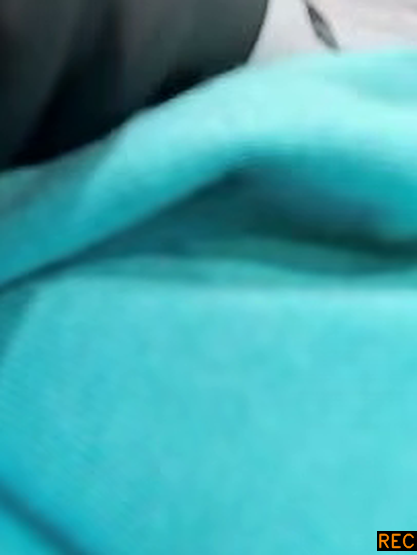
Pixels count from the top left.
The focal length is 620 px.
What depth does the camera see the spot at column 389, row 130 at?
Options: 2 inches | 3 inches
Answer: 3 inches
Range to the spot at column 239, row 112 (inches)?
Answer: 3 inches
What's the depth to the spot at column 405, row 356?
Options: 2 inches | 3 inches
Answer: 3 inches
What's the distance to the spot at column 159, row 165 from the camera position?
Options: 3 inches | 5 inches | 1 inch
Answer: 3 inches
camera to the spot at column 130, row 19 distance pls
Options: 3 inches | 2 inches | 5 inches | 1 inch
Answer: 3 inches
